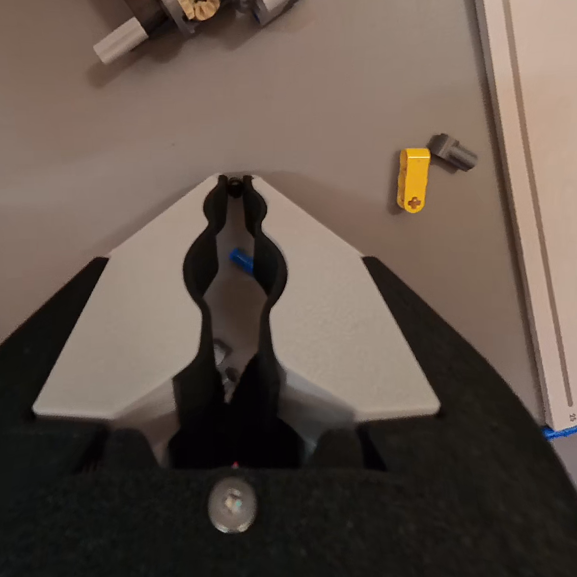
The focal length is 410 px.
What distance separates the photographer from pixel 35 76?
124 mm

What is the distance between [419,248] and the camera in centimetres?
17.2

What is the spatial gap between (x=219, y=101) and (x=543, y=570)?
0.139 m

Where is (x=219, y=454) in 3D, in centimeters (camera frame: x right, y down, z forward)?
(-3.4, 7.2, 20.0)

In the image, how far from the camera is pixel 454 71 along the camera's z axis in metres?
0.144

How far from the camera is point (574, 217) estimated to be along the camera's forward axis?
0.171 meters

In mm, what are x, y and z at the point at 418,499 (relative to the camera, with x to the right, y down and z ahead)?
(15, 24, 57)

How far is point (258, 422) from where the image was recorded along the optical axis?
19.5 cm

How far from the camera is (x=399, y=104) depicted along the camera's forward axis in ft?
0.479

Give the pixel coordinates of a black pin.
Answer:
(235, 194)

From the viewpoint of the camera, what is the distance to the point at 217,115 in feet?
0.456

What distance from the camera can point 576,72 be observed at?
14.6cm

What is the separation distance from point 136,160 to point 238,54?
0.175ft
